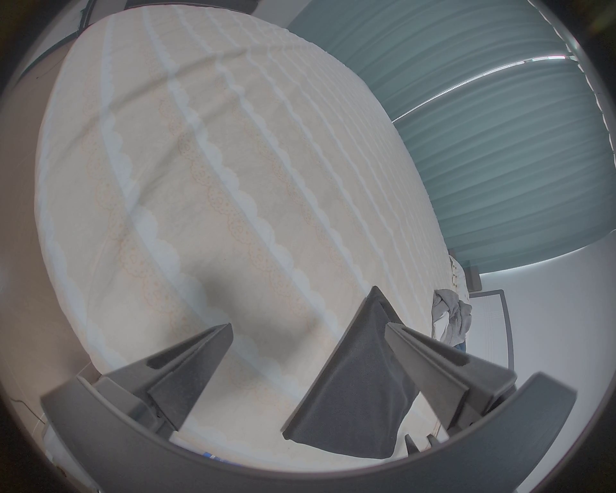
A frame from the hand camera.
Q: Not the pixel distance, the real one: how far is the surface at [327, 145] from the surface at [201, 215]? Roughly is fine. Reply in plain English.
A: Straight line: 22 cm.
Q: I want to know how far the surface at [268, 147] is from the camera. Roughly is fine. Reply in plain English.
A: The depth is 17 cm.
Q: When you look at this photo, can you tell me which of the two, the surface at [415, 341] or the surface at [314, 148], is positioned farther away from the camera that took it? Reply in plain English.
A: The farther one is the surface at [314, 148].
Q: Out of the surface at [350, 125] and the surface at [182, 173], which one is the farther away? Reply in plain English.
A: The surface at [350, 125] lies farther out.
Q: For this image, determine the depth of the surface at [201, 215]. Roughly is fine. Reply in plain English.
A: Looks like 11 cm.
Q: what depth is the surface at [327, 145] at
Roughly is fine. Reply in plain English.
A: 24 cm or so.
